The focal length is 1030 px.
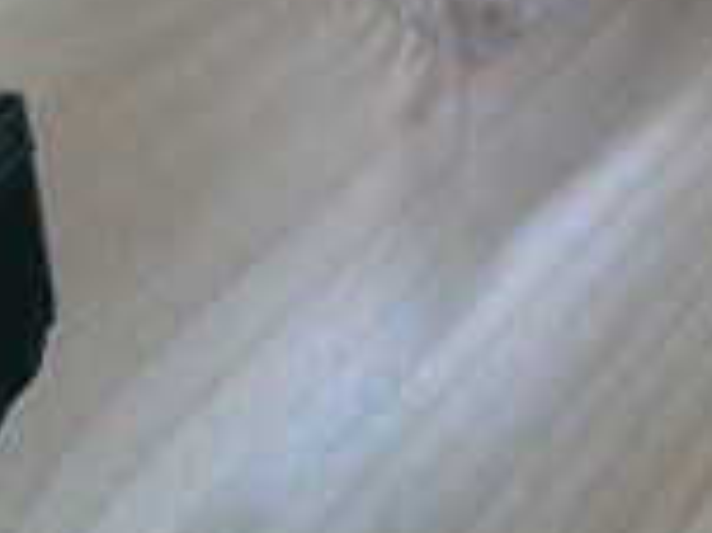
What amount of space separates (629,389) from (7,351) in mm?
100

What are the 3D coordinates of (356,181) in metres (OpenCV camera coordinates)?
(0.000, -0.015, 0.176)

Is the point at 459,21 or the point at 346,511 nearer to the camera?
the point at 346,511

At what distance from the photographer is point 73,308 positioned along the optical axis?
16.6 cm

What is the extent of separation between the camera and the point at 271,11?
7.54 inches

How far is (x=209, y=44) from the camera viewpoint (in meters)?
0.188

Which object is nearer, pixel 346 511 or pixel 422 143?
pixel 346 511

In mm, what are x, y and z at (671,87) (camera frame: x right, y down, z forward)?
(59, -33, 184)

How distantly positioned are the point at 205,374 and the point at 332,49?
0.065 meters

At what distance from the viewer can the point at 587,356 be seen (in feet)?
0.531

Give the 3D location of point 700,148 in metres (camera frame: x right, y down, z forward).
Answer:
(0.062, -0.021, 0.178)

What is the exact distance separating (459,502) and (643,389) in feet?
0.111

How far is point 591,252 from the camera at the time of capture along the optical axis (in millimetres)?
170

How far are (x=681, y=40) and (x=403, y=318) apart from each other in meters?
0.079

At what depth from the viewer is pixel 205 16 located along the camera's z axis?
7.52 inches

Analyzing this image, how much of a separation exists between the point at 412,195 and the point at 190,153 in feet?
0.127

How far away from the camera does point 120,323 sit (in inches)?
6.50

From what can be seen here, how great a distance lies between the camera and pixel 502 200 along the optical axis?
17.4cm

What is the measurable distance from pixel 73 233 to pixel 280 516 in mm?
57

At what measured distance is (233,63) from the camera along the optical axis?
7.34 inches
